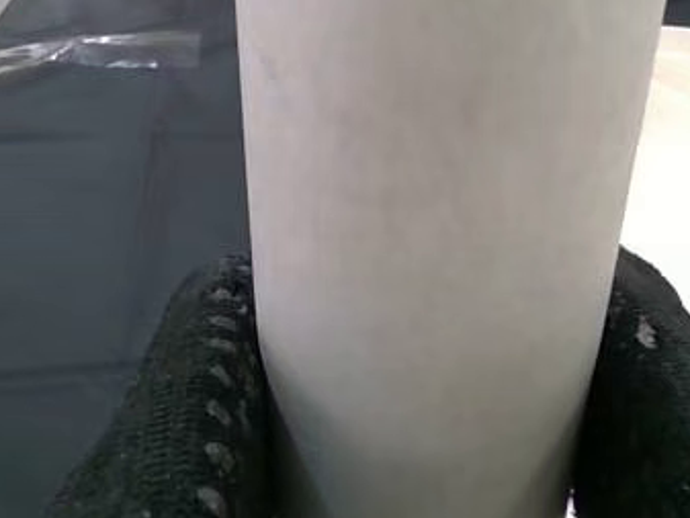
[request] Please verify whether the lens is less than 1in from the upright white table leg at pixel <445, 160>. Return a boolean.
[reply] False
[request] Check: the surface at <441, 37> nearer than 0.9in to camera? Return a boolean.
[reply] False
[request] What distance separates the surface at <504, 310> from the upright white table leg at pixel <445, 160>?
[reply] Approximately 0.5in
